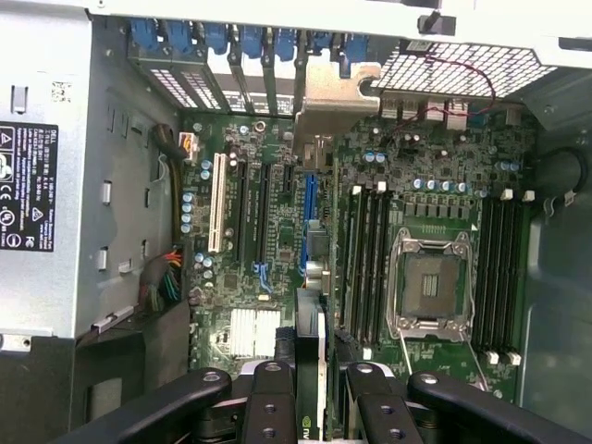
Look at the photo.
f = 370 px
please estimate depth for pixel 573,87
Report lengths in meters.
0.235 m.
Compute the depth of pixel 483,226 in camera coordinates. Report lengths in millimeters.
331 mm.
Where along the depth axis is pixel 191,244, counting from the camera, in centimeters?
32.2 cm.
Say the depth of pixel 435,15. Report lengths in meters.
0.179 m.
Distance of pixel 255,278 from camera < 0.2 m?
No.
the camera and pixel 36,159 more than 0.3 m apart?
No.
